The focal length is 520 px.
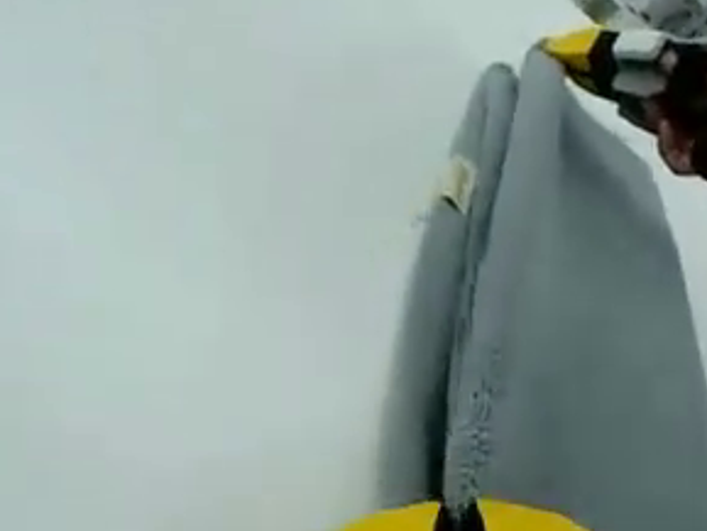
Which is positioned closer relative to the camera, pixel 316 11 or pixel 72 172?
pixel 72 172

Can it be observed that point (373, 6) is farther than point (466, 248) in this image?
Yes

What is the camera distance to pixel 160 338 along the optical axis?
0.13m

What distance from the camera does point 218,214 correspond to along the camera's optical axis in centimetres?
16.3

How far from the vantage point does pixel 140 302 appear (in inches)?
5.20

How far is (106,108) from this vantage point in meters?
0.16

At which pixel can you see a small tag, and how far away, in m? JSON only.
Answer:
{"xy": [456, 184], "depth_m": 0.238}

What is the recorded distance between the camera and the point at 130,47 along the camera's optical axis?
0.18m

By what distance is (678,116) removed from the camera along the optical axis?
0.26 meters

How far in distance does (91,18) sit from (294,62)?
0.10 m

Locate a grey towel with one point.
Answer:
(571,321)

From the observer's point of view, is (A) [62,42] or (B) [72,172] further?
(A) [62,42]

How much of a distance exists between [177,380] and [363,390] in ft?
0.19

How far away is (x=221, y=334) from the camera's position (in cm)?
14.0

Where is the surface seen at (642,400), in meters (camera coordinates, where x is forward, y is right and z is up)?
(0.192, 0.121, -0.059)

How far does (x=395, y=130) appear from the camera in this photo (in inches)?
9.65

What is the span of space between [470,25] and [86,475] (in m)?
0.43

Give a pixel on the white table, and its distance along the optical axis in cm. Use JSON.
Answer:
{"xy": [81, 138], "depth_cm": 14.7}

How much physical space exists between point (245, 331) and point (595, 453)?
12.5 centimetres

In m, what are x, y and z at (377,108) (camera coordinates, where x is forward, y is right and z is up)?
(0.250, 0.010, 0.077)
